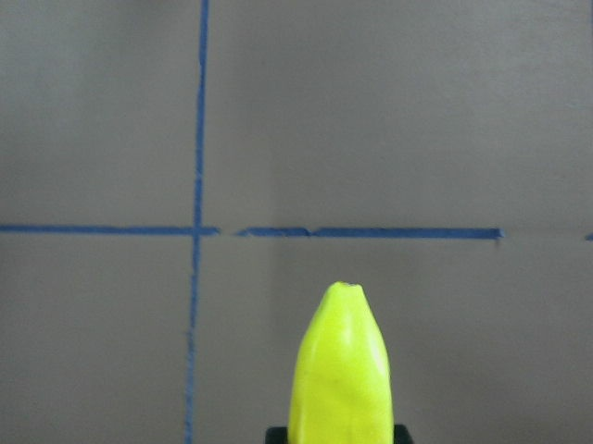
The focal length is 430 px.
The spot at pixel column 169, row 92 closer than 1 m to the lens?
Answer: yep
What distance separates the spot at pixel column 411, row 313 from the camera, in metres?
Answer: 0.406 m
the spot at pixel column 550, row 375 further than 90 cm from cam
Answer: nope
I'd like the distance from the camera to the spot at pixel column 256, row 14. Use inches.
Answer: 19.0 in
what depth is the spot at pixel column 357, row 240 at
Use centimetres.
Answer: 42.8 cm
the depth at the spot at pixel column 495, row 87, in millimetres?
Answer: 409 mm
